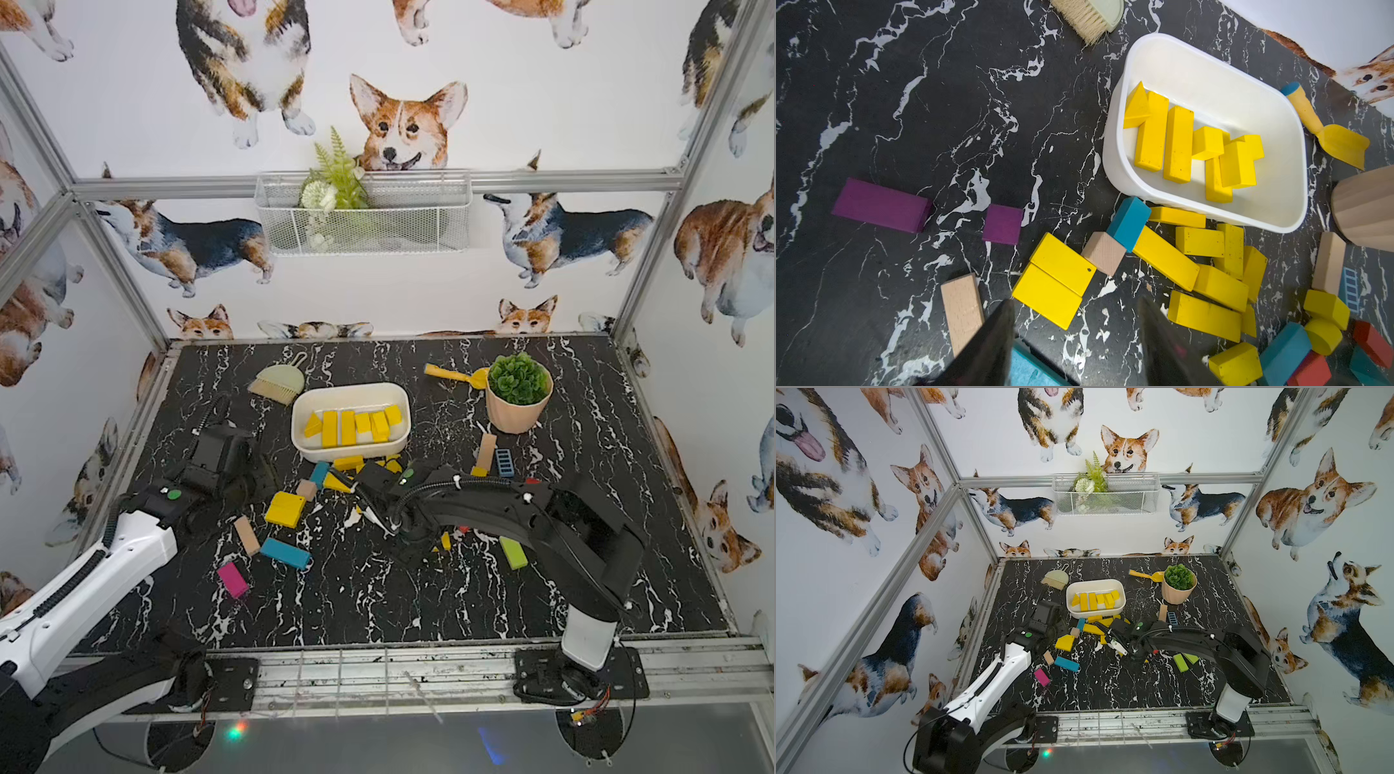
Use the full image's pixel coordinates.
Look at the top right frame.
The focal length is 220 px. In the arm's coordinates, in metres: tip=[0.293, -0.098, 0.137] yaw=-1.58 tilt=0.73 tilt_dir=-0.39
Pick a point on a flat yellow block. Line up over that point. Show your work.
Flat yellow block: pixel (1053, 280)
Where the gripper would land: (1040, 270)
Gap right in the picture ≈ 0.013 m
Gap up in the picture ≈ -0.009 m
Picture right, in the arm's axes = (cos(yaw), sin(yaw)) = (cos(-1.58), sin(-1.58)) = (-0.009, -1.000)
Picture up, in the arm's axes = (-sin(yaw), cos(yaw)) = (1.000, -0.009)
Move = gap right × picture right + gap up × picture up = 0.013 × (-0.009, -1.000) + (-0.009) × (1.000, -0.009) = (-0.009, -0.013) m
Goal = tip + move = (0.293, -0.098) + (-0.009, -0.013) = (0.284, -0.111) m
Length of the move = √((-0.009)² + (-0.013)²) = 0.016 m
Lined up before moving (within 0.02 m)? 0.016 < 0.02, so yes
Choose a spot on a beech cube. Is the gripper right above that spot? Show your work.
Beech cube: pixel (1103, 254)
Where the gripper would land: (1040, 270)
Gap right in the picture ≈ 0.057 m
Gap up in the picture ≈ 0.014 m
Picture right, in the arm's axes = (cos(yaw), sin(yaw)) = (cos(-1.58), sin(-1.58)) = (-0.009, -1.000)
Picture up, in the arm's axes = (-sin(yaw), cos(yaw)) = (1.000, -0.009)
Move = gap right × picture right + gap up × picture up = 0.057 × (-0.009, -1.000) + 0.014 × (1.000, -0.009) = (0.013, -0.057) m
Goal = tip + move = (0.293, -0.098) + (0.013, -0.057) = (0.306, -0.155) m
Length of the move = √(0.013² + (-0.057)²) = 0.058 m
Lined up (within 0.02 m)? 0.058 ≥ 0.02, so no
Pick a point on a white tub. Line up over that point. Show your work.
White tub: pixel (1210, 83)
Where the gripper would land: (1040, 270)
Gap right in the picture ≈ 0.192 m
Gap up in the picture ≈ 0.198 m
Picture right, in the arm's axes = (cos(yaw), sin(yaw)) = (cos(-1.58), sin(-1.58)) = (-0.009, -1.000)
Picture up, in the arm's axes = (-sin(yaw), cos(yaw)) = (1.000, -0.009)
Move = gap right × picture right + gap up × picture up = 0.192 × (-0.009, -1.000) + 0.198 × (1.000, -0.009) = (0.196, -0.194) m
Goal = tip + move = (0.293, -0.098) + (0.196, -0.194) = (0.489, -0.292) m
Length of the move = √(0.196² + (-0.194)²) = 0.276 m
Lined up before moving (within 0.02 m)? 0.276 ≥ 0.02, so no
